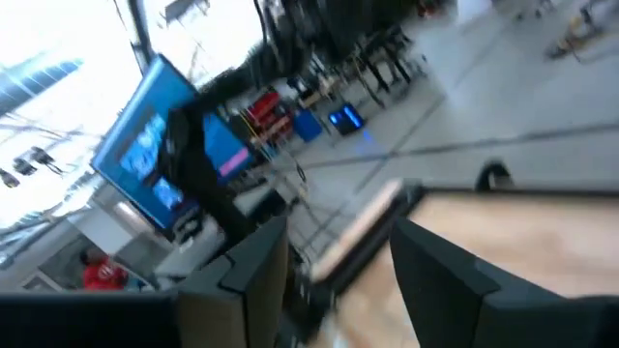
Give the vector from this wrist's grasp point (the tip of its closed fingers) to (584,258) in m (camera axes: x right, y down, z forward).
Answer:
(0.316, 0.080, 0.259)

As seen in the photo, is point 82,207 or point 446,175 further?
point 82,207

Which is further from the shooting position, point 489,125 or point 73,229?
point 73,229

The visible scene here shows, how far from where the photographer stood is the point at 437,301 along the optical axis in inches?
2.89

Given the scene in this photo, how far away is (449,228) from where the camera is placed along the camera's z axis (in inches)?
22.39

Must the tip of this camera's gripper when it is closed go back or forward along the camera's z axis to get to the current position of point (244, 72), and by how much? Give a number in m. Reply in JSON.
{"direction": "forward", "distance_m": 0.306}

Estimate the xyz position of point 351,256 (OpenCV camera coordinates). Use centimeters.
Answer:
(9.1, 17.7, 68.3)

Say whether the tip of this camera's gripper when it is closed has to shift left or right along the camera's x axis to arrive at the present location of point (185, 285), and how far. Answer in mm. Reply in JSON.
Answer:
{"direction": "left", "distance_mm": 35}

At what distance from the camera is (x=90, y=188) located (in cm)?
449.5

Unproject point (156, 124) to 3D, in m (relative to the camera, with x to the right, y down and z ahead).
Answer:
(-0.513, -0.171, 1.041)

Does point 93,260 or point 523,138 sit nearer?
point 523,138

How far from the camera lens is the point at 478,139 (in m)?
2.534

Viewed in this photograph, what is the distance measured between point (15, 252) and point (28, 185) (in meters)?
0.973

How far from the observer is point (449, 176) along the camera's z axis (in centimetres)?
239.4

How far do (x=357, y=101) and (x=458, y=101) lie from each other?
2703 mm

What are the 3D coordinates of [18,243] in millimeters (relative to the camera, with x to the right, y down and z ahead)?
(-4064, 947, 4338)

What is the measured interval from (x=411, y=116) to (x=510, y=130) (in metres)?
1.786

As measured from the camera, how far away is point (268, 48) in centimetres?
37.6

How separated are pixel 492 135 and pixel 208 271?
9.170 ft

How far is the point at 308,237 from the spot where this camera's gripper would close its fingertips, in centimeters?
314.1

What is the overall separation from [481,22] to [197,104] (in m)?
6.484

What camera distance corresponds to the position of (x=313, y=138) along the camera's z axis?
6607 millimetres

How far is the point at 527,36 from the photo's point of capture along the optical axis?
11.833ft

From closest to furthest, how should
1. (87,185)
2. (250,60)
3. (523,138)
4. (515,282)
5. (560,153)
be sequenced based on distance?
1. (515,282)
2. (250,60)
3. (560,153)
4. (523,138)
5. (87,185)

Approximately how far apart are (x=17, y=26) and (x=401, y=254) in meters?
4.141

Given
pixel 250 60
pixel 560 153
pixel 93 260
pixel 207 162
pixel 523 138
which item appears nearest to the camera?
pixel 250 60

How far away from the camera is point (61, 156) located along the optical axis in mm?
4321
